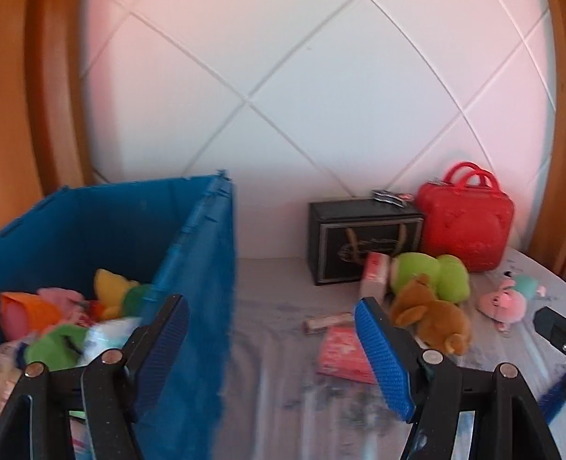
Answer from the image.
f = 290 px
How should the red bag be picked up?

Lift it by its top handles.

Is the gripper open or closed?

It's open.

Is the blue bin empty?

No, there are several colourful items in it.

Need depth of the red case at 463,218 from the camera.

about 60.1cm

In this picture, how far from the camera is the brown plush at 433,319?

about 44.9cm

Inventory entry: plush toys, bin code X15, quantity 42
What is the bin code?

X15

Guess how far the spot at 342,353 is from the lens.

about 44.3cm

